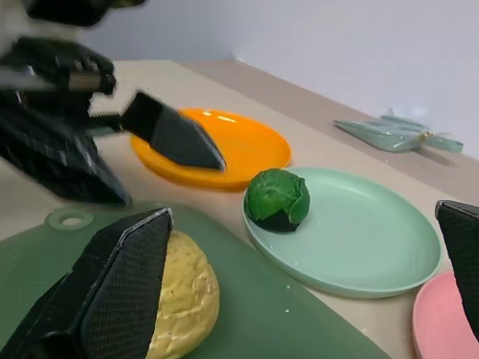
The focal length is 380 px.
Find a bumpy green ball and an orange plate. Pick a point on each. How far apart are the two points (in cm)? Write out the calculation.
Bumpy green ball: at (277, 201), depth ≈ 33.8 cm
Orange plate: at (252, 148), depth ≈ 50.8 cm
Difference in the image plane ≈ 7.4 cm
Depth difference = 50.8 - 33.8 = 17.0 cm
Total distance = sqrt(difference in the image plane^2 + depth difference^2) = sqrt(7.4^2 + 17.0^2) = 18.5 cm
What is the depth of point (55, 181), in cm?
15.7
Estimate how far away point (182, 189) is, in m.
0.40
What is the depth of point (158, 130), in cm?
22.1
